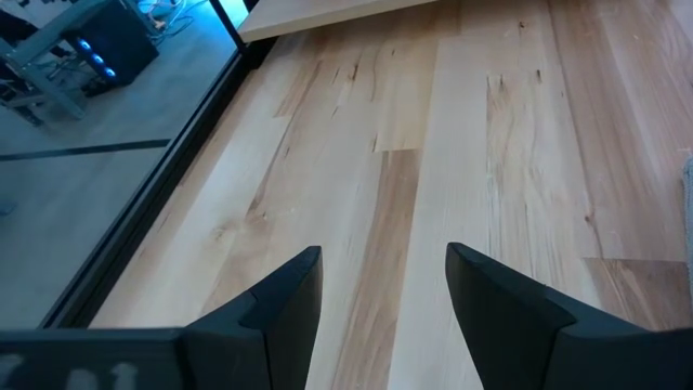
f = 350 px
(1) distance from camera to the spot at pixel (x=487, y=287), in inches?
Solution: About 3.1 in.
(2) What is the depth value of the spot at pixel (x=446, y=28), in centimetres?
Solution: About 34.8 cm.
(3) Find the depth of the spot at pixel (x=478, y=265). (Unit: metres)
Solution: About 0.086 m.
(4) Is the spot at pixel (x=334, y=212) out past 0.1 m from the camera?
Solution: Yes.
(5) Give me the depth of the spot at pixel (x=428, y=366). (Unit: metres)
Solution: About 0.169 m.
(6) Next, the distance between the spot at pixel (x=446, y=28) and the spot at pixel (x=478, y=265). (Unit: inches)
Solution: About 12.9 in.
